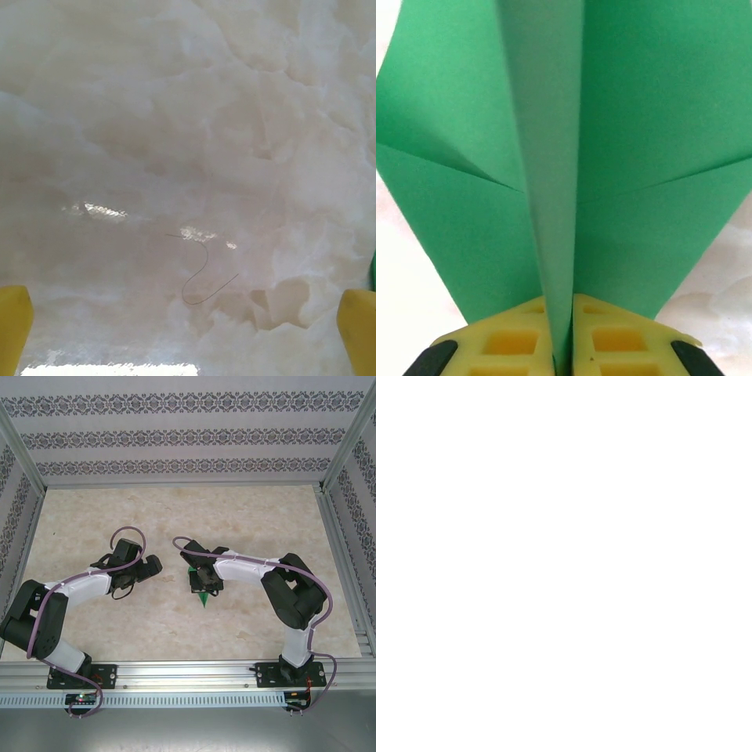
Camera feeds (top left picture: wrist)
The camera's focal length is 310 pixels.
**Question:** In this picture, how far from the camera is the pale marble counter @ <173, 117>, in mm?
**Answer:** approx. 128 millimetres

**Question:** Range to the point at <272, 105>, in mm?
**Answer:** approx. 151 millimetres

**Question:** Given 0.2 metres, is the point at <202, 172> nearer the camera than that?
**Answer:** yep

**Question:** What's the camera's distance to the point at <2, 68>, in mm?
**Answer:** approx. 101 millimetres

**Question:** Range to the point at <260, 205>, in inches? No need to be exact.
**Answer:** approx. 6 inches

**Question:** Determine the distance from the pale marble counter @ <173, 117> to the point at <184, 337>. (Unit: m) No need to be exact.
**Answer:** approx. 0.10 metres

